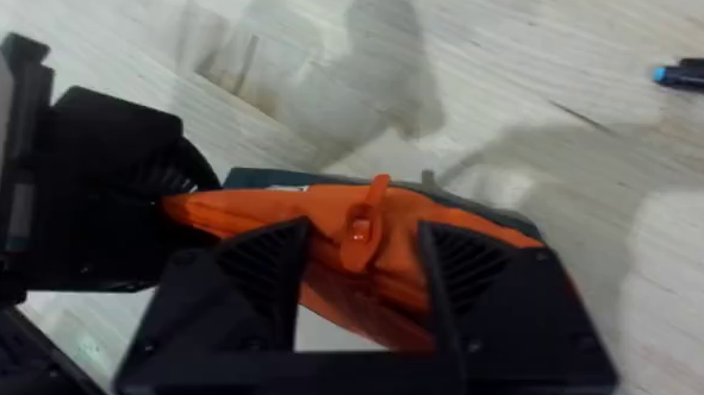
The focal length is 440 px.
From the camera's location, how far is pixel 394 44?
0.884ft

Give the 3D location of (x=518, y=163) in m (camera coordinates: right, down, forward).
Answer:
(0.096, -0.020, 0.249)

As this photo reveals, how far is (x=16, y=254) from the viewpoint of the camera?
0.166m

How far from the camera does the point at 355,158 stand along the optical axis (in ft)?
0.930

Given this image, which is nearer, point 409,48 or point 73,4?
point 409,48

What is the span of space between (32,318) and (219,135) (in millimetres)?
262

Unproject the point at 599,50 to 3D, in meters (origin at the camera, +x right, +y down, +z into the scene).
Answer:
(0.134, -0.080, 0.231)

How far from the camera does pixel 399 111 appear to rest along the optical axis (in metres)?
0.271

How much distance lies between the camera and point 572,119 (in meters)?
0.238

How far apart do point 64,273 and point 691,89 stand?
11.93 inches

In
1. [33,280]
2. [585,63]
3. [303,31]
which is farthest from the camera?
[303,31]

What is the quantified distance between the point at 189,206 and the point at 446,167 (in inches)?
5.77

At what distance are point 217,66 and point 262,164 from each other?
0.265 feet

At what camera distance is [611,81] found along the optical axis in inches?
9.07

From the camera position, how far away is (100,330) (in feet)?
1.227

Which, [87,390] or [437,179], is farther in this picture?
[87,390]

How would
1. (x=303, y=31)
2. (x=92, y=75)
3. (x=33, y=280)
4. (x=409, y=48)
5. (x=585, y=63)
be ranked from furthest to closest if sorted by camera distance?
1. (x=92, y=75)
2. (x=303, y=31)
3. (x=409, y=48)
4. (x=585, y=63)
5. (x=33, y=280)

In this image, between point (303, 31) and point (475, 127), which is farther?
point (303, 31)

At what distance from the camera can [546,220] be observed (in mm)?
246

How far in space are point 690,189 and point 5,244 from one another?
0.310 metres

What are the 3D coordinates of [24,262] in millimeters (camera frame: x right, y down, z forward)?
(-124, 25, 168)

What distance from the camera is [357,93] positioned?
0.918 feet

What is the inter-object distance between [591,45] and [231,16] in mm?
233
